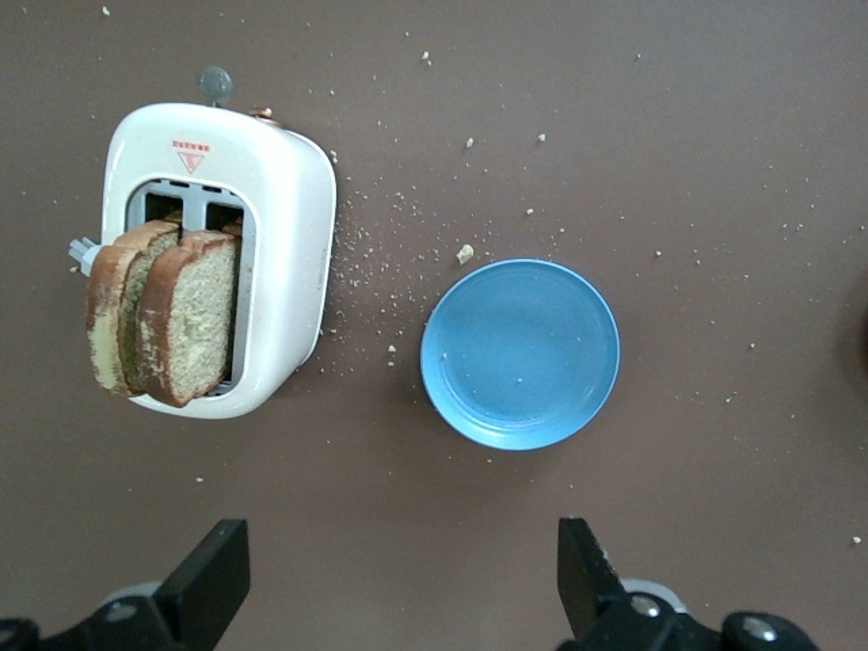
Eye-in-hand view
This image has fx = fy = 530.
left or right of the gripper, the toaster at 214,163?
Left.
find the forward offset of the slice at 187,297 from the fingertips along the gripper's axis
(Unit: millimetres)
About 154 millimetres.
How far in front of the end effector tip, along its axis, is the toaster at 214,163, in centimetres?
About 19.1 centimetres.
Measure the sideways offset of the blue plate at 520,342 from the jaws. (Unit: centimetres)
Right: 9.2 centimetres.
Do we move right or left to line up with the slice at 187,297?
Left.
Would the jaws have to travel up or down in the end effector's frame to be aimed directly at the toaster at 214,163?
Up.
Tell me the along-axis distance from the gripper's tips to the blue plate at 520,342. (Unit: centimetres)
About 37.4 centimetres.
